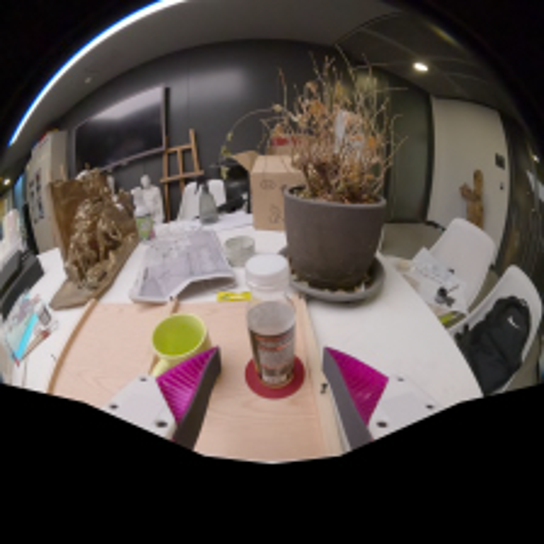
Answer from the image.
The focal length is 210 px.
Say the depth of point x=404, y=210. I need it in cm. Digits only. 296.7
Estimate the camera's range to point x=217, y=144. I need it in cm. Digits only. 198.0
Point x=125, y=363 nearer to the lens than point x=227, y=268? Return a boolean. true
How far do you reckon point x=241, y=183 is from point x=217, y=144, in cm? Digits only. 65.1
